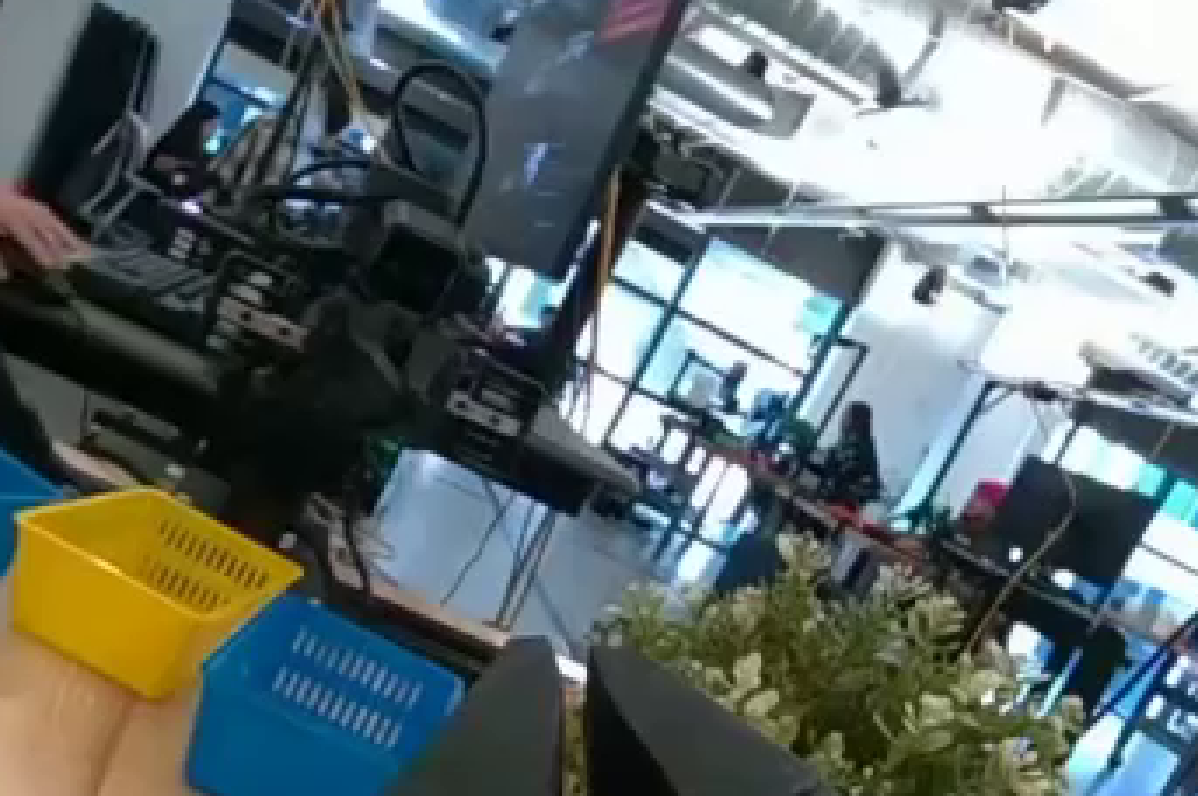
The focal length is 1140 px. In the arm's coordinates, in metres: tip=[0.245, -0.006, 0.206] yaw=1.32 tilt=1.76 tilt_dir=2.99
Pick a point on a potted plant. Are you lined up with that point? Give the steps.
Potted plant: at (857, 682)
Where the gripper would land if lowered vertically: below the image
Error right in the image ≈ 0.114 m
Error up in the image ≈ 0.197 m
Image right, in the arm's axes = (cos(yaw), sin(yaw)) = (cos(1.32), sin(1.32)) = (0.248, 0.969)
Image up, in the arm's axes = (-sin(yaw), cos(yaw)) = (-0.969, 0.248)
Move = error right · image right + error up · image up = 0.114 · (0.248, 0.969) + 0.197 · (-0.969, 0.248) = (-0.163, 0.159) m
Goal = tip + move = (0.245, -0.006) + (-0.163, 0.159) = (0.082, 0.153) m
Length of the move = √((-0.163)² + 0.159²) = 0.228 m
Lined up (within 0.02 m)? 0.228 ≥ 0.02, so no
